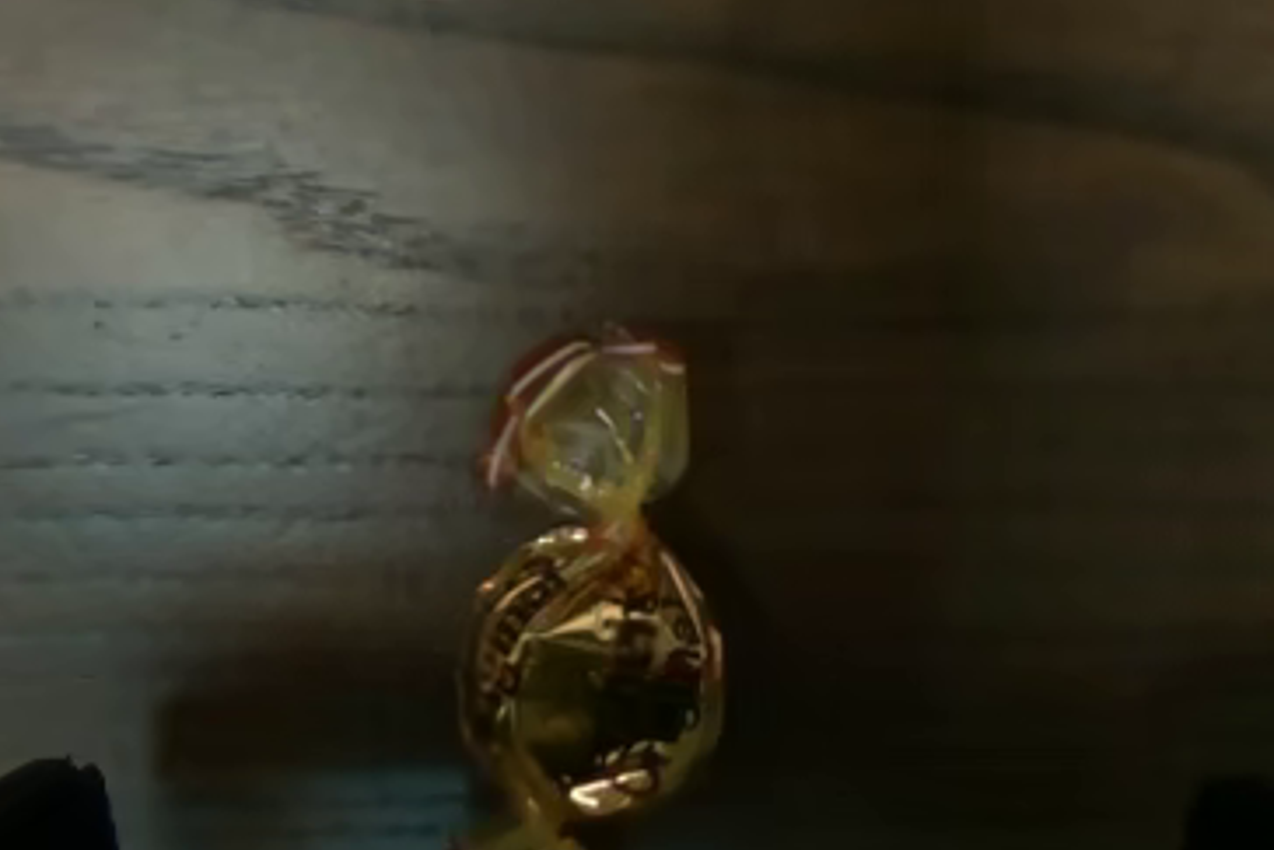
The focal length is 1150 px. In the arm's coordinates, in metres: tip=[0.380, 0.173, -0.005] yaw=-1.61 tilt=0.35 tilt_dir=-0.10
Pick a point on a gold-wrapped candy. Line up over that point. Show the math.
Gold-wrapped candy: at (589, 652)
Spot straight below the gripper: (662, 771)
Offset right in the image ≈ -0.006 m
Offset up in the image ≈ 0.012 m
Image right, in the arm's axes = (cos(yaw), sin(yaw)) = (cos(-1.61), sin(-1.61)) = (-0.039, -0.999)
Image up, in the arm's axes = (-sin(yaw), cos(yaw)) = (0.999, -0.039)
Move = offset right · image right + offset up · image up = -0.006 · (-0.039, -0.999) + 0.012 · (0.999, -0.039) = (0.012, 0.006) m
Target = tip + move = (0.380, 0.173) + (0.012, 0.006) = (0.392, 0.179) m
Length of the move = √(0.012² + 0.006²) = 0.013 m
Lined up to begin with (within 0.02 m)? 0.013 < 0.02, so yes
